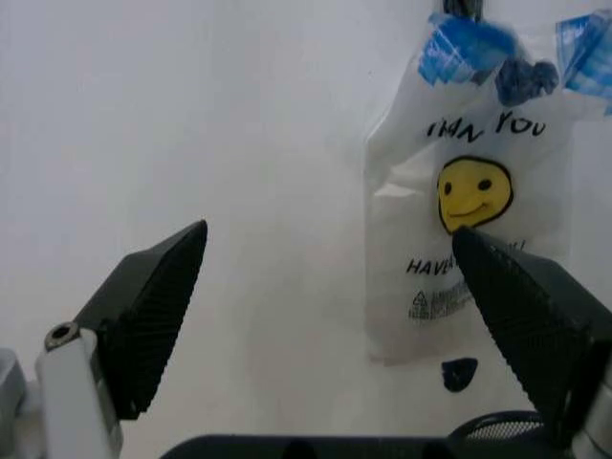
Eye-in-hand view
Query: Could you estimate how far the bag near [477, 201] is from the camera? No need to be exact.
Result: 45 centimeters
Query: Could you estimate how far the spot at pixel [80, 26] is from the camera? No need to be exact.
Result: 35 centimeters
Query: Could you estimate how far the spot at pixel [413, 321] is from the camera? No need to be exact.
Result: 47 centimeters
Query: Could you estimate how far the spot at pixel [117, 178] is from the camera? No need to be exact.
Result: 38 centimeters
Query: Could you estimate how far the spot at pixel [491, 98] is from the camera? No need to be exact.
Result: 42 centimeters
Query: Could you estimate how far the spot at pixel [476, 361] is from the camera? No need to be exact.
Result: 52 centimeters
